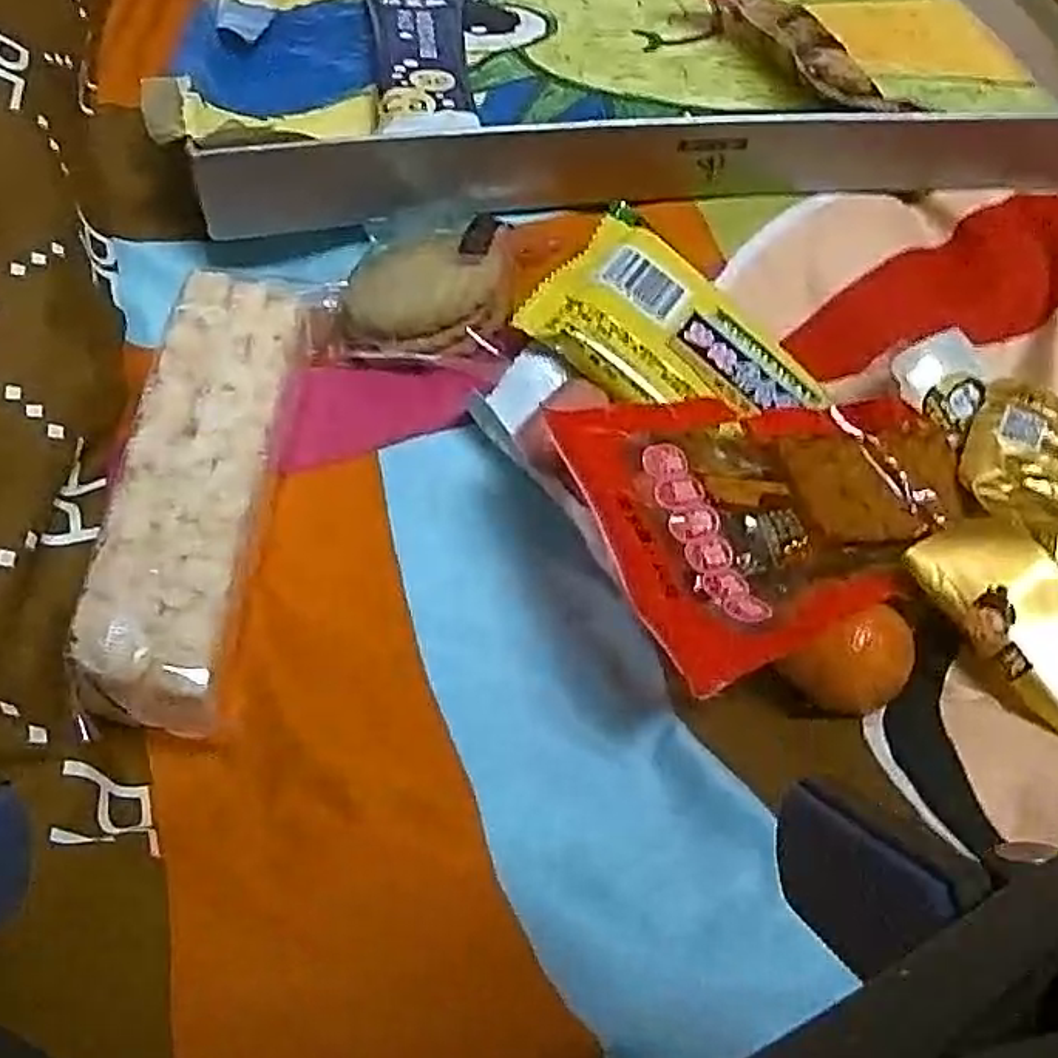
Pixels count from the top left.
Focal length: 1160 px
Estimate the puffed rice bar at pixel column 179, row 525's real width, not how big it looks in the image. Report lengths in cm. 3.4 cm
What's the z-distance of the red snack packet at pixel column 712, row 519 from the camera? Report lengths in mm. 271 mm
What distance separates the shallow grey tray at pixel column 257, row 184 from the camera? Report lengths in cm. 35.2 cm
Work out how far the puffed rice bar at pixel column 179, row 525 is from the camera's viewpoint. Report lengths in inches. 10.4 in
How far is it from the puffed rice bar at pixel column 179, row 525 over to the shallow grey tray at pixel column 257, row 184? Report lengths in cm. 13.7 cm
